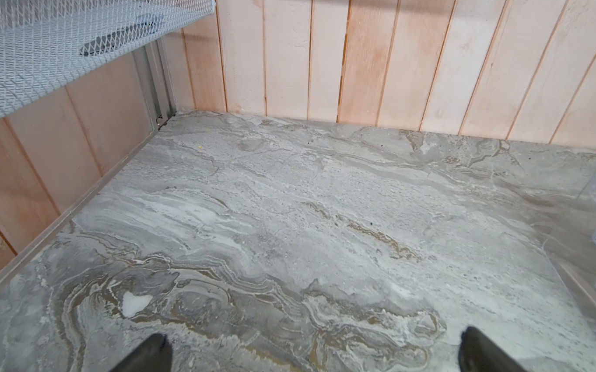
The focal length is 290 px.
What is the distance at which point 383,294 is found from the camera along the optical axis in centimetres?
23.1

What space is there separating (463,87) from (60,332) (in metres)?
0.523

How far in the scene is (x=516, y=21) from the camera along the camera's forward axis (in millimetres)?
379

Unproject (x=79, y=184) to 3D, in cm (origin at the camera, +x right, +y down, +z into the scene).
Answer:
(-25.7, -0.3, 36.2)

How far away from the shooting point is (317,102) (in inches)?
18.77

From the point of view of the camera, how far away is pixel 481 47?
15.79 inches

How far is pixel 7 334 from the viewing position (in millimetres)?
207

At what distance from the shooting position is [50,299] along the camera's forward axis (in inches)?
8.89

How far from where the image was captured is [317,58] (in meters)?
0.440

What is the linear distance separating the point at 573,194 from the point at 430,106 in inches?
8.33

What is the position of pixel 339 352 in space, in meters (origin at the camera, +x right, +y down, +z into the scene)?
(0.028, 0.104, 0.199)

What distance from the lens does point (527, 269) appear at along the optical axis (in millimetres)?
251

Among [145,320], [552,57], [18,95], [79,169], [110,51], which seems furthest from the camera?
[552,57]

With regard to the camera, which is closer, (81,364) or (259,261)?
(81,364)

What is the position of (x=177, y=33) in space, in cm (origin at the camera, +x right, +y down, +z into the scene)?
(-17.9, -21.5, 44.6)

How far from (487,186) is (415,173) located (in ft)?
0.273

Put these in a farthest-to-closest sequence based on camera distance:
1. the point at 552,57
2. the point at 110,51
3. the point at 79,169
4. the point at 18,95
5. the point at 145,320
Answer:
the point at 552,57, the point at 79,169, the point at 110,51, the point at 145,320, the point at 18,95

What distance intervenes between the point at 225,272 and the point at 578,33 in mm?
528

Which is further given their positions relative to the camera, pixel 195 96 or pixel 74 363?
pixel 195 96

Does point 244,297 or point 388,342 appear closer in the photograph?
point 388,342

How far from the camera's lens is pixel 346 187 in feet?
1.082

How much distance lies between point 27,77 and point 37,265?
141mm

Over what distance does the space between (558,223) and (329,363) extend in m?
0.281
